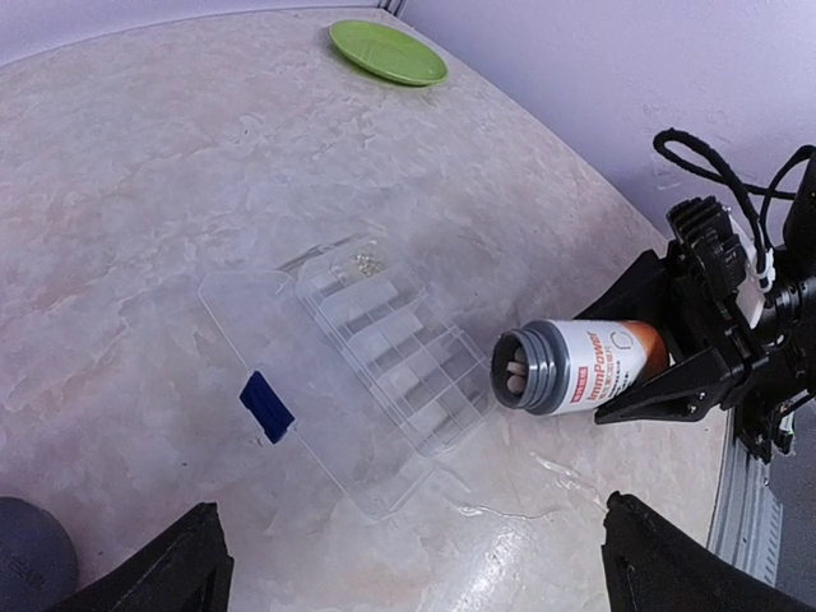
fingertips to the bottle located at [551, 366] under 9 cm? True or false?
false

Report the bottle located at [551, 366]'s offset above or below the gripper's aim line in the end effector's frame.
down by 3.4 cm

